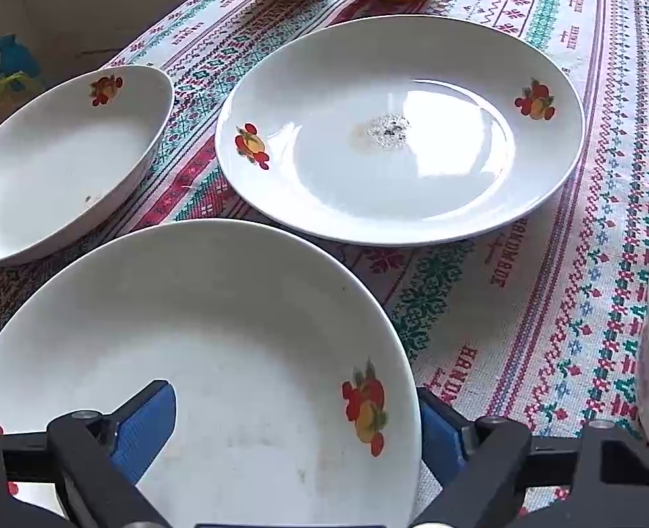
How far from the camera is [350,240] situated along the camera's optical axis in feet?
0.56

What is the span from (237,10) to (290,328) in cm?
35.6

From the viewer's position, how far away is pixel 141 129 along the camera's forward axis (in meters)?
0.30

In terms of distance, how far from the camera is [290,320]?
0.16 metres

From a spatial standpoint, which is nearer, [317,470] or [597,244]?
[317,470]

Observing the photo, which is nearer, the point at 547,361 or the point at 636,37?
the point at 547,361

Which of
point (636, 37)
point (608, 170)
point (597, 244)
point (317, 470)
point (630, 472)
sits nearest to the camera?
point (630, 472)

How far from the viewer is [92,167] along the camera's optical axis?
291 millimetres

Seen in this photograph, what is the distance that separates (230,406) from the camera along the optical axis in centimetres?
16.0

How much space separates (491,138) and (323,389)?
0.16 metres

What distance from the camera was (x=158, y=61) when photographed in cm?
37.1

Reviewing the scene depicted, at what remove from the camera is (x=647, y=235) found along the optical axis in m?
0.19

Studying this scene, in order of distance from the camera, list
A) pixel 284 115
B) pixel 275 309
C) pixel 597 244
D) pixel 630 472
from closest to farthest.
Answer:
pixel 630 472
pixel 275 309
pixel 597 244
pixel 284 115

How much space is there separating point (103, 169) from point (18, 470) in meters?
0.25

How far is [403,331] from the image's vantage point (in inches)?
7.40

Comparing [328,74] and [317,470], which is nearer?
[317,470]

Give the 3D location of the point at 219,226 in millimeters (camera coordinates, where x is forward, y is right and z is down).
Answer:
(173, -37, -14)

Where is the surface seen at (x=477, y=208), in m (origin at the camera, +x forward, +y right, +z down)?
(0.208, 0.067, -0.024)

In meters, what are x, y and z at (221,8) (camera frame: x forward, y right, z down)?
(0.415, -0.094, -0.243)

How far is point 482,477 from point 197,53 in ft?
1.25

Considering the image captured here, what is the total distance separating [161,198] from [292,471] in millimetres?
175

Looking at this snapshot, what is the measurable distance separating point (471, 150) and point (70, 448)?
0.22 metres

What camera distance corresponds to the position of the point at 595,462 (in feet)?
0.23
